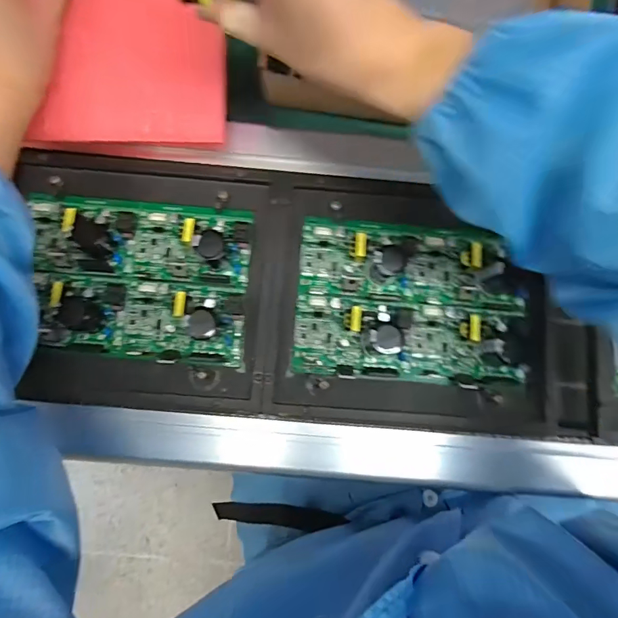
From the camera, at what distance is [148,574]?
1048 millimetres

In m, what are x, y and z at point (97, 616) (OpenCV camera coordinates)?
(-0.486, 0.707, 1.002)

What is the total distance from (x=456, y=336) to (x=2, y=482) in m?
0.36

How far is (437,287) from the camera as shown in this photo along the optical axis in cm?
42.5

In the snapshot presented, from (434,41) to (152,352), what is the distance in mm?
329

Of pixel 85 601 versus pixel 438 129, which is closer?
pixel 438 129

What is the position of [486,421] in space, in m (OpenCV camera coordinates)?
(0.165, 0.104, 0.406)

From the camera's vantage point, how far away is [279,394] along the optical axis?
0.40 metres

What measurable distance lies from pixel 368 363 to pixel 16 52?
383 millimetres

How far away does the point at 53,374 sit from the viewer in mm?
393

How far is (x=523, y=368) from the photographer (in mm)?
412

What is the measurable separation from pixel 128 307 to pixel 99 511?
874mm

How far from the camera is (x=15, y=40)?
1.078ft

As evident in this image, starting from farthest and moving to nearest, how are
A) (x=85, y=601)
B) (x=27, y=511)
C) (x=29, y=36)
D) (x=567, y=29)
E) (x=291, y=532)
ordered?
(x=85, y=601), (x=291, y=532), (x=29, y=36), (x=27, y=511), (x=567, y=29)

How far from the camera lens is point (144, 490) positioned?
1.08 m

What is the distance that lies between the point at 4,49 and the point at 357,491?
539mm

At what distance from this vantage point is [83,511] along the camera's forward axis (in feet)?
3.37

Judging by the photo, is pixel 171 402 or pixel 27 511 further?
pixel 171 402

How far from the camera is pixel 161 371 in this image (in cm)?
40.4

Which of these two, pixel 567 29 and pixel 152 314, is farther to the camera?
pixel 152 314

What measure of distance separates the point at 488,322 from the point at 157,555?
1.02 meters

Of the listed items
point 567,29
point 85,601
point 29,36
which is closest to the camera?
point 567,29

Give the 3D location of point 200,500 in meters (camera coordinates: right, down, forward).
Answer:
(-0.273, 0.482, 1.097)
